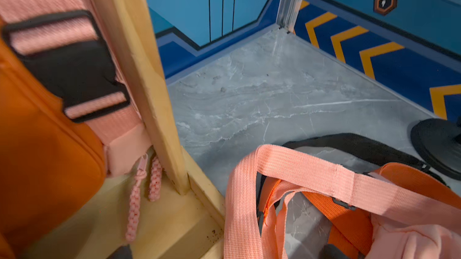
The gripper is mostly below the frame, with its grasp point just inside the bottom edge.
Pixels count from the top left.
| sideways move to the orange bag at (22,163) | Left by 14 cm |
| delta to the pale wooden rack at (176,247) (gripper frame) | Left by 6 cm, down by 14 cm and forward by 11 cm |
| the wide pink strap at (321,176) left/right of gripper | Right |
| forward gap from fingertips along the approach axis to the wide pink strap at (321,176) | 13 cm |
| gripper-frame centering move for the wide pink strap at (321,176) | Right by 11 cm and down by 6 cm |
